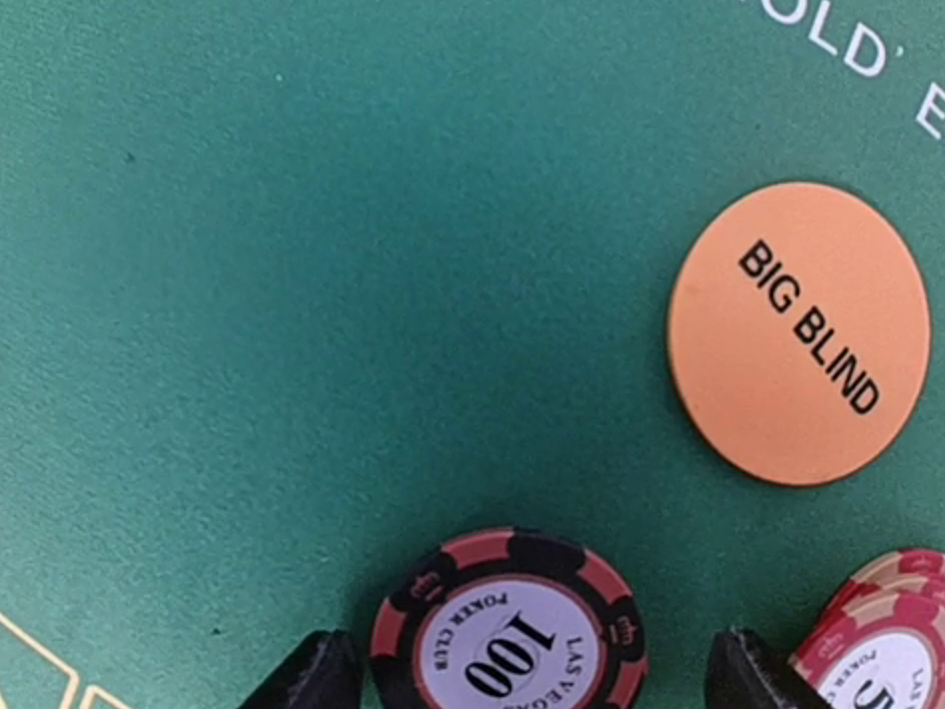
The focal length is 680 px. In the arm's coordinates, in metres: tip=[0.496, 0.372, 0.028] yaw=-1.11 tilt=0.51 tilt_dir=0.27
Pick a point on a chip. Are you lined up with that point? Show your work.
Chip: at (508, 666)
Where the gripper would land: (532, 673)
Gap right in the image ≈ -0.004 m
Gap up in the image ≈ 0.003 m
Image right, in the arm's axes = (cos(yaw), sin(yaw)) = (cos(-1.11), sin(-1.11)) = (0.445, -0.896)
Image up, in the arm's axes = (-sin(yaw), cos(yaw)) = (0.896, 0.445)
Move = gap right × image right + gap up × image up = -0.004 × (0.445, -0.896) + 0.003 × (0.896, 0.445) = (0.001, 0.005) m
Goal = tip + move = (0.496, 0.372) + (0.001, 0.005) = (0.497, 0.377) m
Length of the move = √(0.001² + 0.005²) = 0.005 m
Lined up (within 0.02 m)? 0.005 < 0.02, so yes
